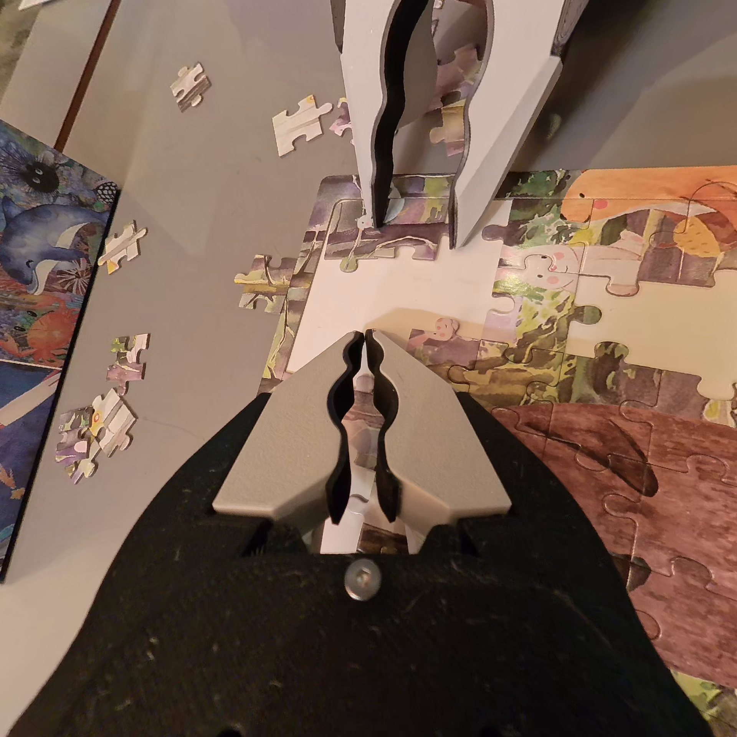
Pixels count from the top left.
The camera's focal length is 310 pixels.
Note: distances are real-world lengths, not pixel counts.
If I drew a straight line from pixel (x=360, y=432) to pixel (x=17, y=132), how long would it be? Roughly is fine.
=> 30 centimetres
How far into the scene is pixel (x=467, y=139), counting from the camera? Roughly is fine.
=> 11 centimetres
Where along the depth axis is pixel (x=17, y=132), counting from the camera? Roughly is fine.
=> 20 centimetres
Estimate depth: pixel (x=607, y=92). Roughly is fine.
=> 14 centimetres
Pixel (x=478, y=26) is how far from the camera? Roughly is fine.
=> 17 centimetres
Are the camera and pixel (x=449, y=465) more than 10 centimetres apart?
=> No
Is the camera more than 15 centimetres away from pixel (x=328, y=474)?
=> No
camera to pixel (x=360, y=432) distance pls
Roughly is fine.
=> 15 centimetres
